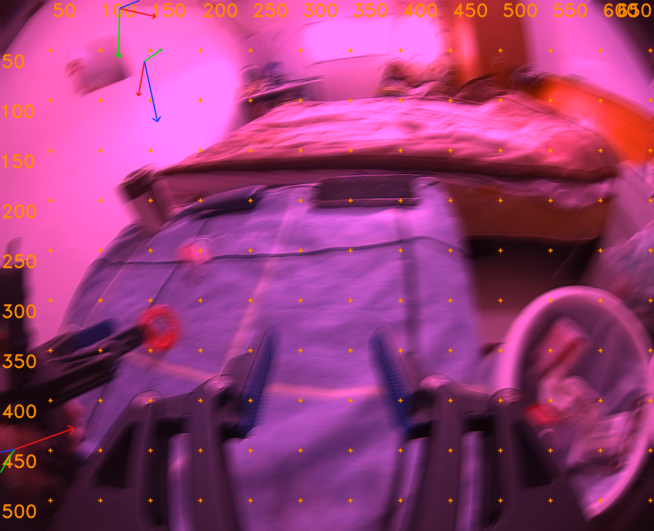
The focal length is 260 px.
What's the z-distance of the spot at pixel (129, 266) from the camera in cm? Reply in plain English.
Depth: 36.5 cm.
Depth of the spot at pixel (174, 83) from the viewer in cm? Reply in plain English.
I'd estimate 126.7 cm.
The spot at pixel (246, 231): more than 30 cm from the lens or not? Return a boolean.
true
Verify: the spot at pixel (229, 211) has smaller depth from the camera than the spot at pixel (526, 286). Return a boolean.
true
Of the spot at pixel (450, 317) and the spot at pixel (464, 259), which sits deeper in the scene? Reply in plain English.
the spot at pixel (464, 259)
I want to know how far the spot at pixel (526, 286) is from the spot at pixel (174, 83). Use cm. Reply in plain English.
238.8 cm or so.
